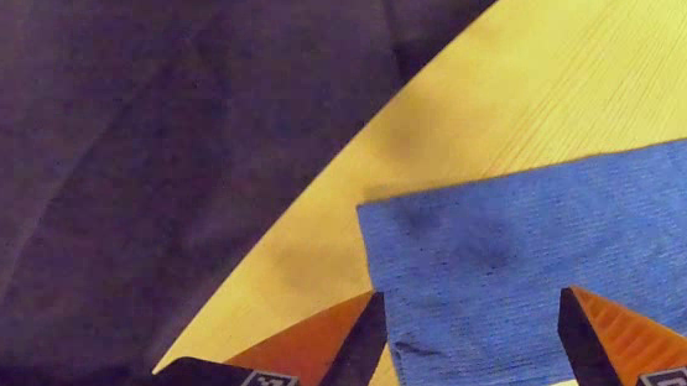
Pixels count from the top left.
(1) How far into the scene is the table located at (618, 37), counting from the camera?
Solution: 22.8 centimetres
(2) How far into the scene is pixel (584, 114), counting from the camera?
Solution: 22.4 centimetres
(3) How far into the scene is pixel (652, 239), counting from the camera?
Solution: 18.9 centimetres
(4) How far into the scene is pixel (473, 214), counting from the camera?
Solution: 22.4 centimetres
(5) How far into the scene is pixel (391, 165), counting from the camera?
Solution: 24.5 centimetres
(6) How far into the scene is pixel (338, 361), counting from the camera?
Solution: 9.9 centimetres
